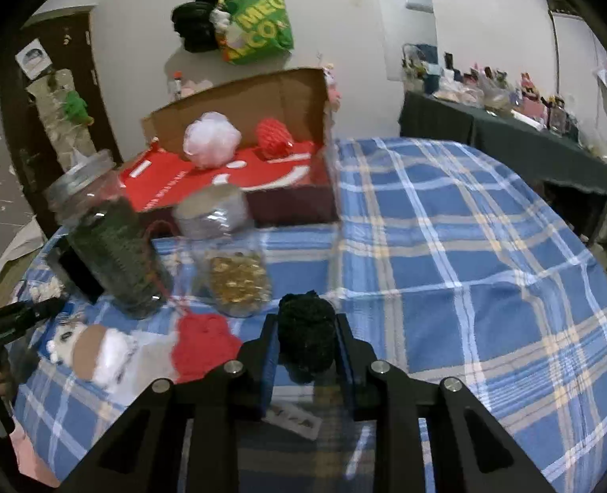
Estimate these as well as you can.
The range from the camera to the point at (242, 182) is 0.307 meters.
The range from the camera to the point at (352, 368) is 0.076 meters.
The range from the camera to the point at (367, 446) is 0.081 meters.
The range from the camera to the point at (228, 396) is 0.062 meters.
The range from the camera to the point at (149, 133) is 0.382 meters.
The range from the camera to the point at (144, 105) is 1.065 meters.
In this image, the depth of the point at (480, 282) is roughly 0.134 meters.
